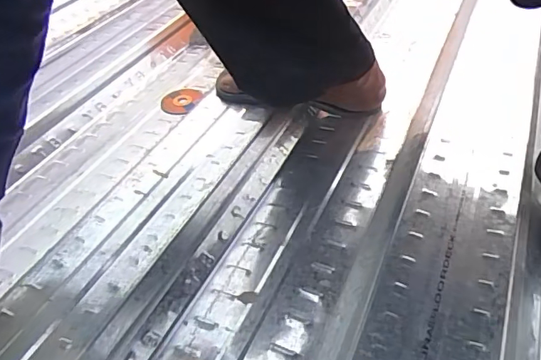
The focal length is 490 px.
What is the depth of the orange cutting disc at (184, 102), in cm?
83.2
